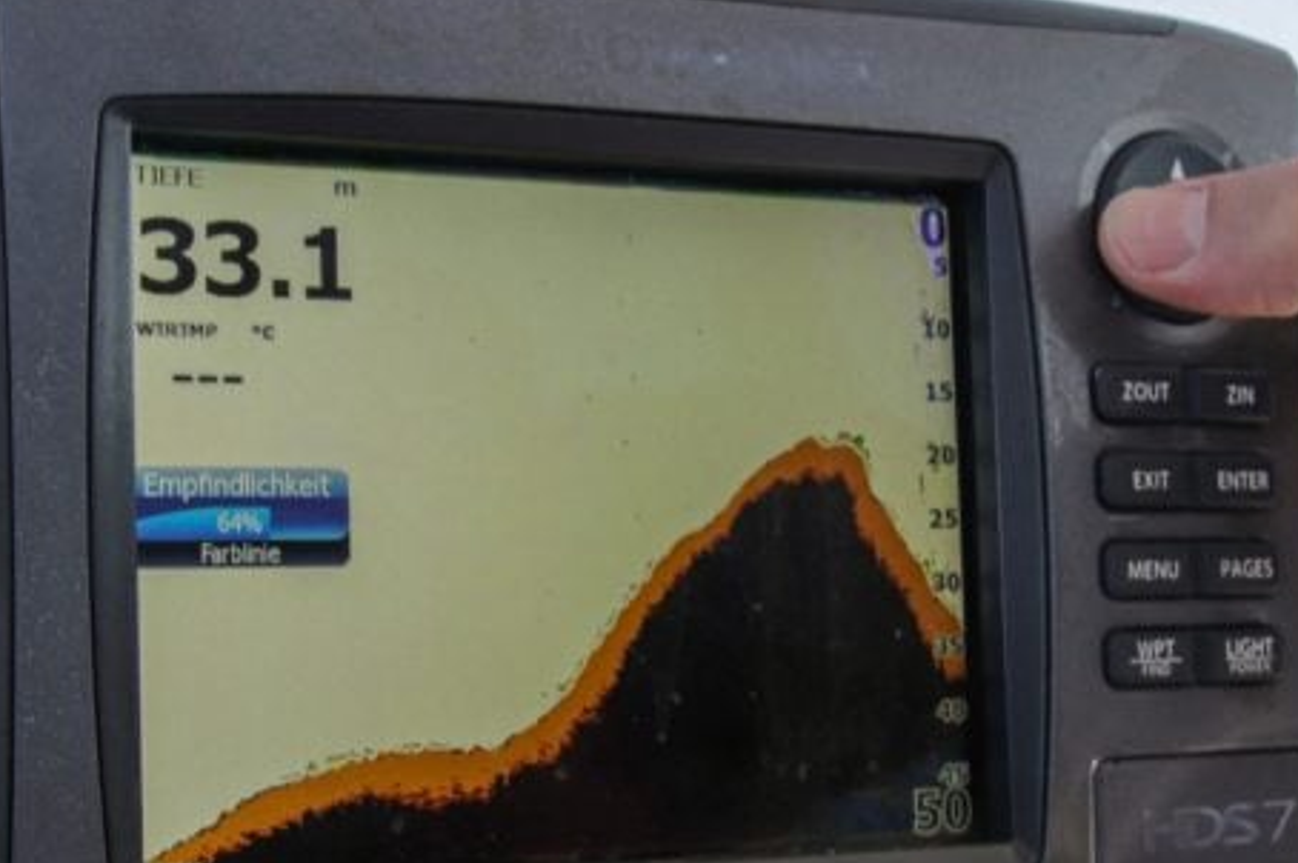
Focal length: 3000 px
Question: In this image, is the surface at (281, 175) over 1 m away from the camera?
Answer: no

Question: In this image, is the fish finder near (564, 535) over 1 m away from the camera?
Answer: no

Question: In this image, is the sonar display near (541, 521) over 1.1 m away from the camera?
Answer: no

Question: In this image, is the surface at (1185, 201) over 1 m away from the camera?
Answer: no

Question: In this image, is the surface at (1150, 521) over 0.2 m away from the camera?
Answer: yes

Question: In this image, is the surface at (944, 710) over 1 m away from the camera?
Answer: no

